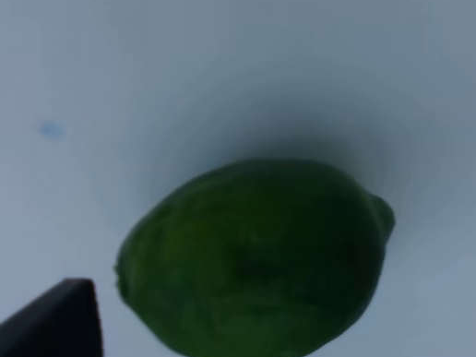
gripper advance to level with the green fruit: 0.038 m
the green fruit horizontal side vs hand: left
